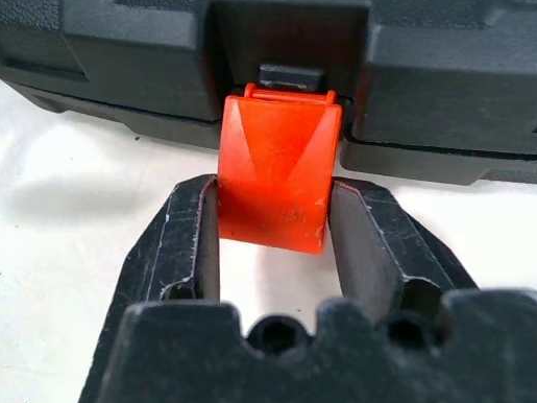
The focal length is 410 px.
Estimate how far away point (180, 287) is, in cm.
6.5
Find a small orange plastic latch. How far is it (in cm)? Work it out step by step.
Pixel: (279, 136)
Edge pixels: (265, 245), (285, 92)
Size in the image = sqrt((285 - 265)^2 + (245 - 92)^2) = 154 px
Actual size ≈ 4.0 cm
Distance = focal length * actual size / size in the image = 410 * 4.0 / 154 = 10.6 cm
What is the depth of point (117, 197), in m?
0.147
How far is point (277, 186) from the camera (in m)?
0.104
